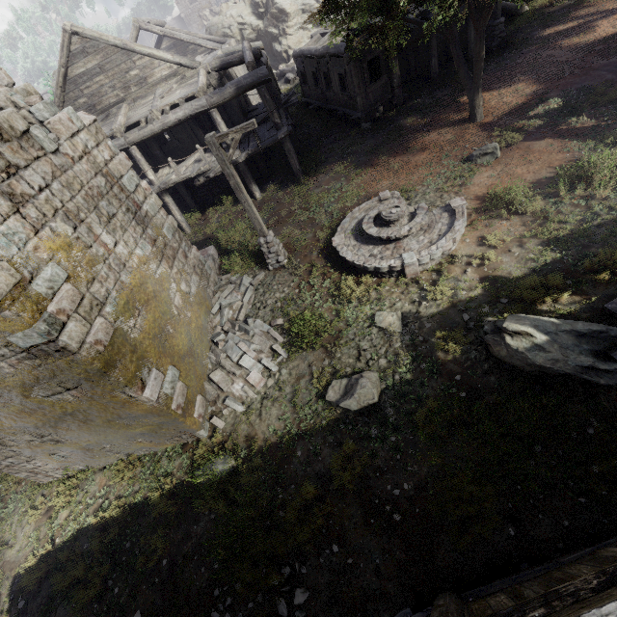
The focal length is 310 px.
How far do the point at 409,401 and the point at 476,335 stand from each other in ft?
7.26

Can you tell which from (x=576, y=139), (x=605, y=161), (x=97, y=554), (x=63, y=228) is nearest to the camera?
(x=63, y=228)

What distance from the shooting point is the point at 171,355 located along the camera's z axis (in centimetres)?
797

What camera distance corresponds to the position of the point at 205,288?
10898 mm

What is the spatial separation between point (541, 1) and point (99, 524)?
31260mm

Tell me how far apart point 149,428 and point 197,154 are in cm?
1361

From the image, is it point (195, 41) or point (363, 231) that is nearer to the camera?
point (363, 231)

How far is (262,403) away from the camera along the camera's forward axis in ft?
27.2

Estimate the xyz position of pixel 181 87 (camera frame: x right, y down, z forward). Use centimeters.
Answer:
(-583, -1017, 1418)

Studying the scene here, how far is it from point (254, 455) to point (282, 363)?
8.06 feet

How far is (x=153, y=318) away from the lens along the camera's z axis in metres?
7.79

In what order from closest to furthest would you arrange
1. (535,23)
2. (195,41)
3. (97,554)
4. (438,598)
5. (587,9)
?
(438,598)
(97,554)
(587,9)
(535,23)
(195,41)

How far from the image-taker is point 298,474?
6.77 metres

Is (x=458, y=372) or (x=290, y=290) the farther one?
(x=290, y=290)

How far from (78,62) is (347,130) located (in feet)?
42.9

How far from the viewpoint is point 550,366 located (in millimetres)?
5562

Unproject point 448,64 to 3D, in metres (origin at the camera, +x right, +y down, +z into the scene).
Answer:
(8.07, -14.06, 17.75)

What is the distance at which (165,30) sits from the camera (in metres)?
20.1

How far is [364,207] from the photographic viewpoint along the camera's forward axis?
11391 mm

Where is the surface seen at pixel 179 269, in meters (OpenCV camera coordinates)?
(-4.03, -1.22, 9.66)

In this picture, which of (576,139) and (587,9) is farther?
(587,9)

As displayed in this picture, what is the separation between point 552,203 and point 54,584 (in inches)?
637

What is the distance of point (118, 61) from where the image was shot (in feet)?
45.8
